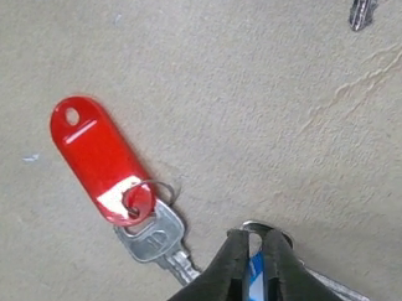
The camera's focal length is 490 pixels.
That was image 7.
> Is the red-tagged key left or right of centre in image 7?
left
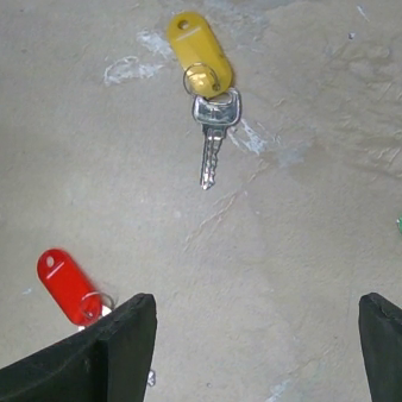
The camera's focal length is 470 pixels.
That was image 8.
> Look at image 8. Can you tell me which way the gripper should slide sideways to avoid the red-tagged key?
right
